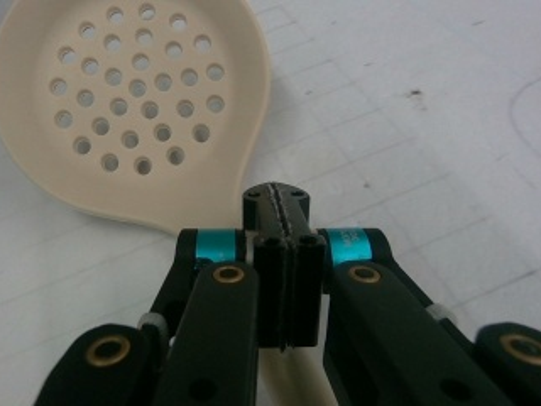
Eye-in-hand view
Depth estimate for the spot at (281, 254), please. (in cm) A rough figure will do.
7
Let me check the distance from the spot at (311, 49) to the spot at (535, 90). (in cm) A rough figure will do.
9
Depth reading at the spot at (359, 212)? (in cm) A rough figure will do.
12
how far the spot at (335, 137) from the spot at (149, 246)
(in cm) A rough figure will do.
8
Find the depth of the spot at (149, 246). (in cm) A rough figure will do.
12
